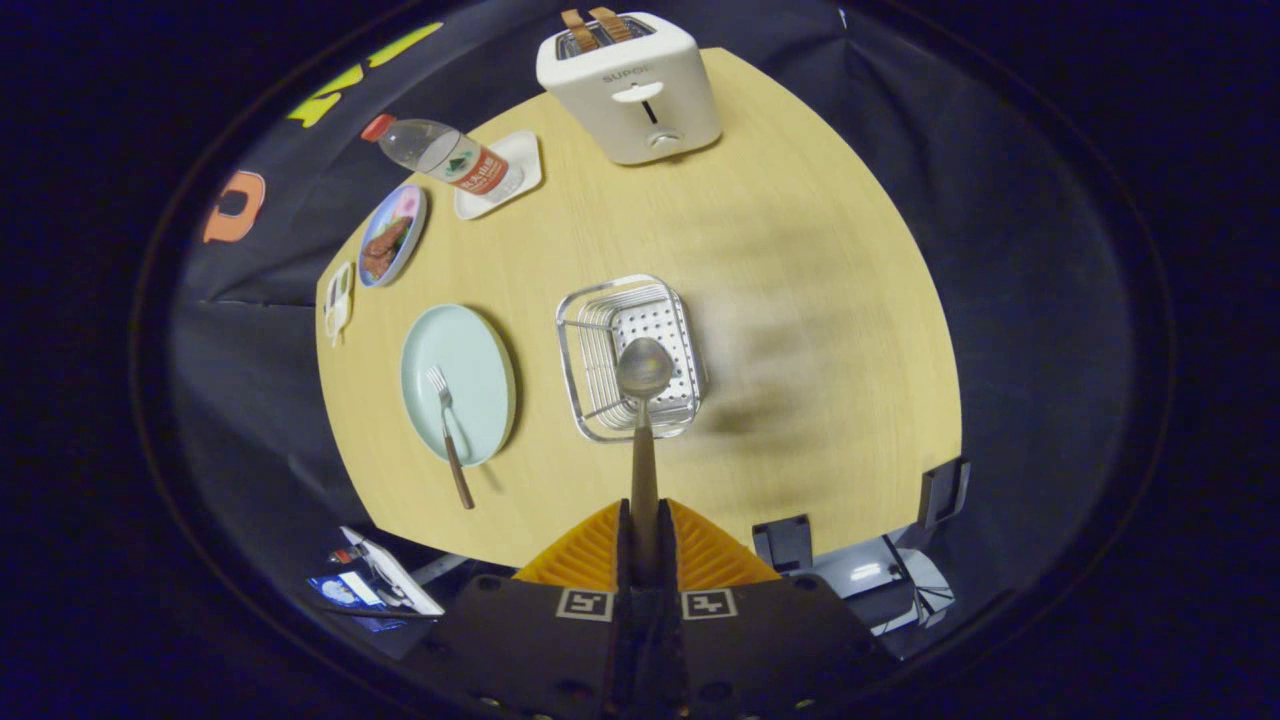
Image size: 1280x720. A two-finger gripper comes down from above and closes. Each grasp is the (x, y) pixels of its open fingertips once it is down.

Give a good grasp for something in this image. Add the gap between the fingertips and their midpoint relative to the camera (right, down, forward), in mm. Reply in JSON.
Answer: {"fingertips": [[568, 332], [698, 328]], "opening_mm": 89, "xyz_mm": [-13, -26, 207]}

